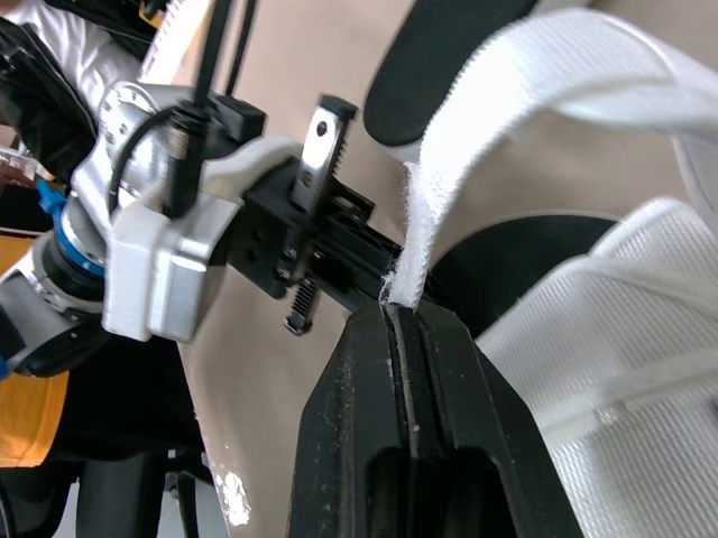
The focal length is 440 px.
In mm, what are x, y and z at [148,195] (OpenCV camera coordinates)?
(-64, -23, 133)

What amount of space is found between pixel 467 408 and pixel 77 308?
27.0 cm

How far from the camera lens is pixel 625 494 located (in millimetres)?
103

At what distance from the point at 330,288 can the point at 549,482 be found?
13.4 cm

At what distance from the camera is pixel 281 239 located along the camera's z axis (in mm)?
170

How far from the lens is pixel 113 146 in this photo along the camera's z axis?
204 mm

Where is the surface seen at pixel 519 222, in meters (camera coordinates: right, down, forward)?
(0.063, -0.019, 0.175)

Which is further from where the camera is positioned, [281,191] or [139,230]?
[281,191]

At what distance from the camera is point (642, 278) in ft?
0.421

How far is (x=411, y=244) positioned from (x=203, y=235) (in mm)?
72

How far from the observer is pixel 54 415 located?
0.494m

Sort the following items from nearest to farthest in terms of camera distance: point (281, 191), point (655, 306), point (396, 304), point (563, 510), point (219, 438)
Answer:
point (563, 510) → point (396, 304) → point (655, 306) → point (281, 191) → point (219, 438)

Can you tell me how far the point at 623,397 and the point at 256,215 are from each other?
13.4 cm

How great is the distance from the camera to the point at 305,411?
0.064m

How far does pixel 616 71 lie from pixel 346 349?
59 millimetres

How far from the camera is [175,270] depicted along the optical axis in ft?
0.424

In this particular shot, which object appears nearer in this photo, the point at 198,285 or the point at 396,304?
the point at 396,304

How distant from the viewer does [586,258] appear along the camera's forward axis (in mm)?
145

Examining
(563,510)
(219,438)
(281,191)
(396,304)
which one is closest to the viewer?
(563,510)

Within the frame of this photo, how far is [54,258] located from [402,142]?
19.9 centimetres

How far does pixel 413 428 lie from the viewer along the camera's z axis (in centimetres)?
5.9

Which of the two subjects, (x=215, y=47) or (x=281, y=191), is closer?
(x=215, y=47)

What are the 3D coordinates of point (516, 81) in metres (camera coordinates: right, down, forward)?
(0.024, -0.029, 0.066)
